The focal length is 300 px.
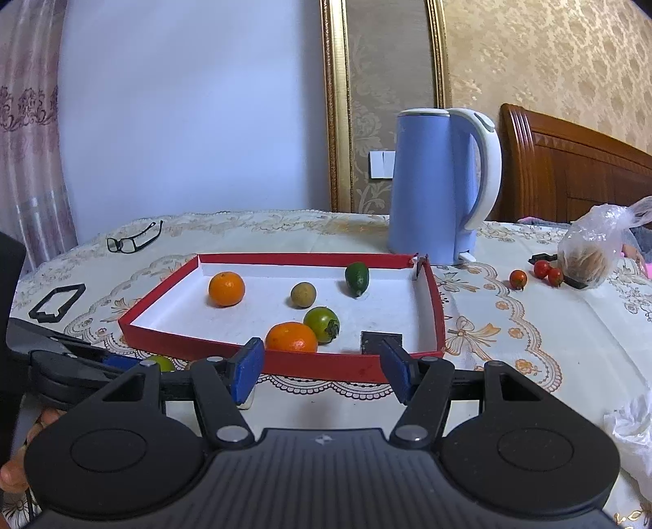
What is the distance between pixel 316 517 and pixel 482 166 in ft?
1.332

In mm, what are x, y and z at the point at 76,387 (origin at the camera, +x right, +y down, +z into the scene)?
(-119, 56, 103)

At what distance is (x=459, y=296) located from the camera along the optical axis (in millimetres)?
352

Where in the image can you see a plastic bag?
(591, 254)

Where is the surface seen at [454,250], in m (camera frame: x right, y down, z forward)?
(0.198, -0.031, 0.430)

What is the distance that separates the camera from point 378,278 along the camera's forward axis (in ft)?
1.296

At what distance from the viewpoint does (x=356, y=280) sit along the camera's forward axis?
356mm

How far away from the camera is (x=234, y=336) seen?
0.990ft

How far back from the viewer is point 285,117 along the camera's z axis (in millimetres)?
966

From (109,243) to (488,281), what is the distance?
83.0cm

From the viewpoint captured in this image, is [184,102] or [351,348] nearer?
[351,348]

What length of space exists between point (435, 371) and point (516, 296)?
334 mm

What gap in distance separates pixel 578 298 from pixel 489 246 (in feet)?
0.700

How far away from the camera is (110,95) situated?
89.9cm

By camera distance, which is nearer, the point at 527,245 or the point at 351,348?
the point at 351,348

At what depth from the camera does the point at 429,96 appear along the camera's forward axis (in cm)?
84.0

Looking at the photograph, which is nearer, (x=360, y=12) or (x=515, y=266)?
(x=515, y=266)

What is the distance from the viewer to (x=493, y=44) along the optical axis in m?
0.770

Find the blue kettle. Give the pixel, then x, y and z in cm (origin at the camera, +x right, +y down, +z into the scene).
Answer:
(432, 185), at (15.6, -12.2, 40.3)
